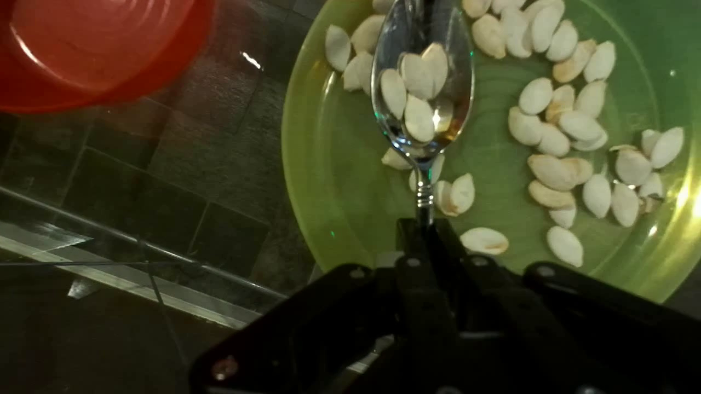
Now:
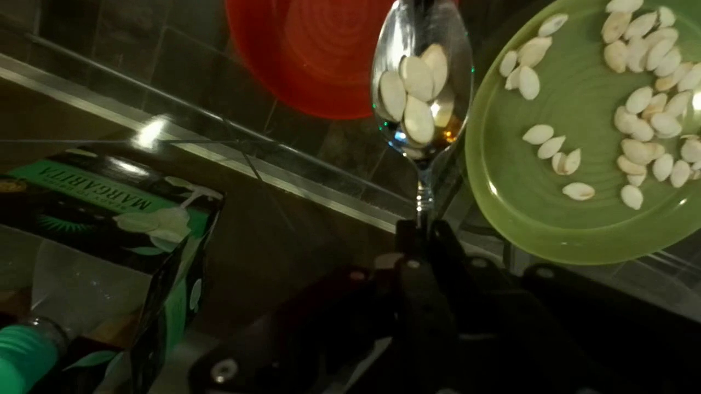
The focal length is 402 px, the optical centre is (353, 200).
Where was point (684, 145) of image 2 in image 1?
[619, 161]
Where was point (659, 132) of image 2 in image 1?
[577, 139]
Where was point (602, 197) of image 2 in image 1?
[522, 250]
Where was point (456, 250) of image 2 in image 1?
on the gripper
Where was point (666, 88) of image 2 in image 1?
[570, 77]
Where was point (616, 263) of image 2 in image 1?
hidden
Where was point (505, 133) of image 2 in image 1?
[356, 156]
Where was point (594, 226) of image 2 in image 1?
hidden
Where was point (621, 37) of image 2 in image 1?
[489, 9]
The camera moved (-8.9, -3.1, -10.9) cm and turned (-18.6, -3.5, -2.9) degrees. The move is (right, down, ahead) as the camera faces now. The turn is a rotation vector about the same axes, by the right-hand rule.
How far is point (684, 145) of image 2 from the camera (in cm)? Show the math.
Match in image 1: (619, 161)
Lens distortion: small
Without the rotation = (619, 161) rotated by (18.6, 3.5, 2.9) degrees = (687, 31)
Disparity in y = 31 - 145 = -114 px
Pixels from centre = 31 - 200 = -169 px
Depth = (focal length · move down - pixels from centre · move ahead) / disparity = (402 · (-3.1) - (-169) · (-10.9)) / (-114) = (-1246.2 - 1842.1) / (-114) = -3088.3 / (-114) = 27.1 cm
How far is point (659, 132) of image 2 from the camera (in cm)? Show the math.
Match in image 1: (577, 139)
Lens distortion: small
Without the rotation = (577, 139) rotated by (18.6, 3.5, 2.9) degrees = (644, 2)
Disparity in y = 2 - 132 = -130 px
Pixels from centre = 2 - 200 = -198 px
Depth = (focal length · move down - pixels from centre · move ahead) / disparity = (402 · (-3.1) - (-198) · (-10.9)) / (-130) = (-1246.2 - 2158.2) / (-130) = -3404.4 / (-130) = 26.2 cm
